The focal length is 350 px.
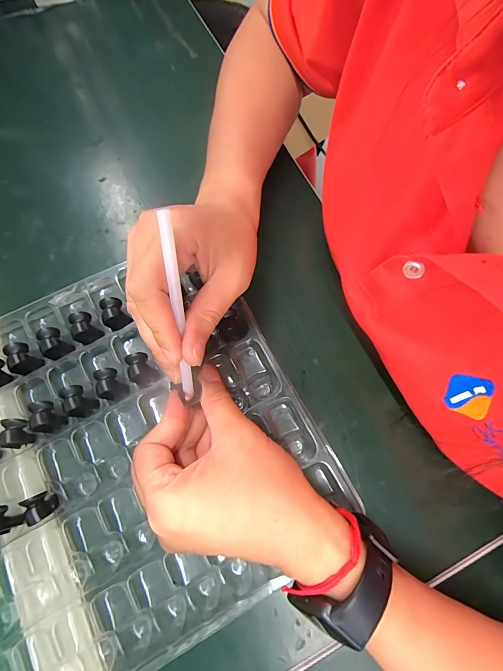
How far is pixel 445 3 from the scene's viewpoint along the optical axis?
0.162 metres

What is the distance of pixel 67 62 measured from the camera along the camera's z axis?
1.484 ft

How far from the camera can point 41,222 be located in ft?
1.054

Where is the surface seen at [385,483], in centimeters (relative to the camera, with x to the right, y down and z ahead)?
(9.8, 10.9, 25.7)

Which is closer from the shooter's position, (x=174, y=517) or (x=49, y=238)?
(x=174, y=517)

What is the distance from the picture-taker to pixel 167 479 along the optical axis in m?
0.176

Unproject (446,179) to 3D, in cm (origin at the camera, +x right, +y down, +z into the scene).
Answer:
(8.9, -7.1, 16.0)

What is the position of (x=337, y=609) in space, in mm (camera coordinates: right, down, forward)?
(39, 124, 158)

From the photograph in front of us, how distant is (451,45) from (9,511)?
1.203ft

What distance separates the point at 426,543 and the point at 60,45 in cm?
65.2

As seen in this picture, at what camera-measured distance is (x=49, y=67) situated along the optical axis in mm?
444

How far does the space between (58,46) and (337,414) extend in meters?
0.547

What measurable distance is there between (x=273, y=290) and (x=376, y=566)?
215mm

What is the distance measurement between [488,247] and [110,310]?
0.243m

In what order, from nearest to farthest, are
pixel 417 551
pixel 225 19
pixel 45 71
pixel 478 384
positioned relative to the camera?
pixel 478 384, pixel 417 551, pixel 45 71, pixel 225 19

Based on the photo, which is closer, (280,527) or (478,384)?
(280,527)

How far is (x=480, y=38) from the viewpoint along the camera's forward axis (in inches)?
5.24

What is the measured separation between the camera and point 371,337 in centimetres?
25.1

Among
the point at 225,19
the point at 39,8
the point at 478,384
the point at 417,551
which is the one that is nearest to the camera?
the point at 478,384

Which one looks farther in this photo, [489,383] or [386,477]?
[386,477]

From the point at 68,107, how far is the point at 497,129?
53.7cm

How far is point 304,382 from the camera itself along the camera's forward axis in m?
0.277

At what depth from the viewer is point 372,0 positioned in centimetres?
19.1
